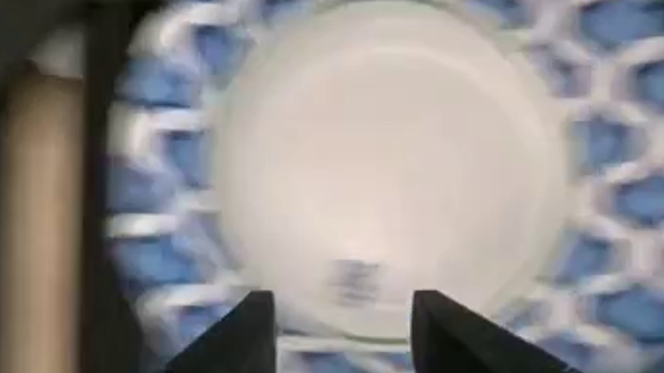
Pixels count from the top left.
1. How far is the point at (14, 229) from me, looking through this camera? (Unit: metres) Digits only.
0.241
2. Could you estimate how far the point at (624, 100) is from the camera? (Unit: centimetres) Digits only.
22.2
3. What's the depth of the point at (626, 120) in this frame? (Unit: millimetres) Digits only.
221
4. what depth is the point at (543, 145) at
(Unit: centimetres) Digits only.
24.7
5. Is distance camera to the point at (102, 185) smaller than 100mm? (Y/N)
N
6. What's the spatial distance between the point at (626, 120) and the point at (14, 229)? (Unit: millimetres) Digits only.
232
